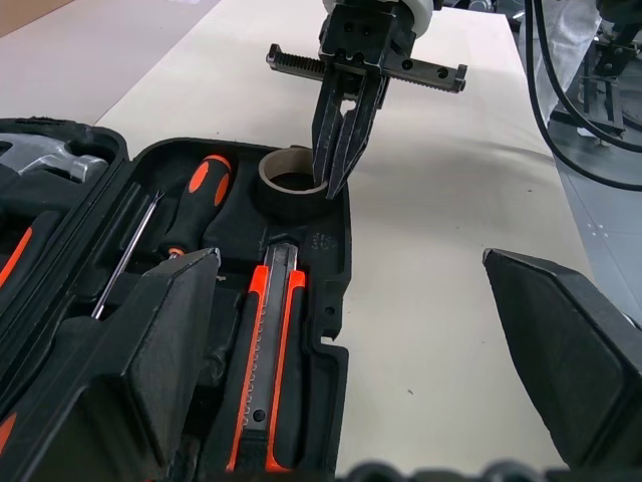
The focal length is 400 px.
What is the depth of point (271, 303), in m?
0.21
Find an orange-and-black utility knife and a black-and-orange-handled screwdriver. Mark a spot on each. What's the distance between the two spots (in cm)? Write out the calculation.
Orange-and-black utility knife: pixel (272, 351), depth ~ 19.1 cm
Black-and-orange-handled screwdriver: pixel (196, 196), depth ~ 24.4 cm
Difference in the image plane ~ 9.7 cm
Depth difference = 24.4 - 19.1 = 5.3 cm
Distance = sqrt(difference in the image plane**2 + depth difference**2) = sqrt(9.7**2 + 5.3**2) = 11.1 cm
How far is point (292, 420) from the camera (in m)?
0.17
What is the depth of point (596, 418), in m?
0.06
